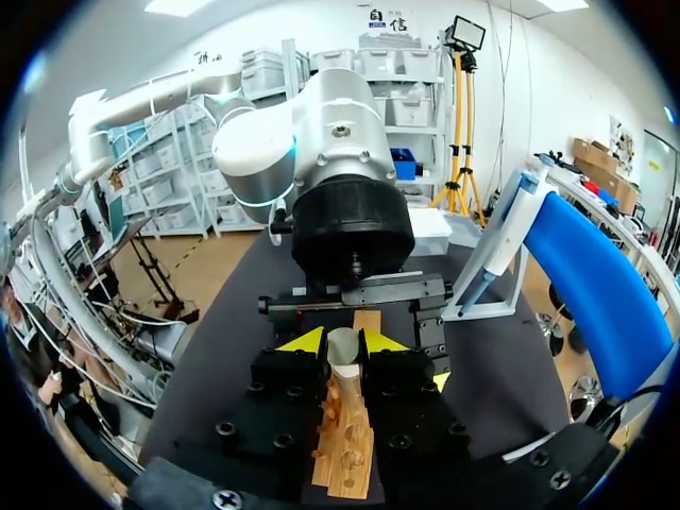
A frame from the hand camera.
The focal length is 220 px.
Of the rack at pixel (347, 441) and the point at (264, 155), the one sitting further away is the point at (264, 155).
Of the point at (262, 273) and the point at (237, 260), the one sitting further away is the point at (237, 260).
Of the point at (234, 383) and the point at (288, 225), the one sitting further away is the point at (234, 383).
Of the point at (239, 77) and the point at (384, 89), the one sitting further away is the point at (384, 89).
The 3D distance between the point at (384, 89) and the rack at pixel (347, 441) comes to 214.1 centimeters.
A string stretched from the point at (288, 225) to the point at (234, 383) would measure 28.9 centimeters.
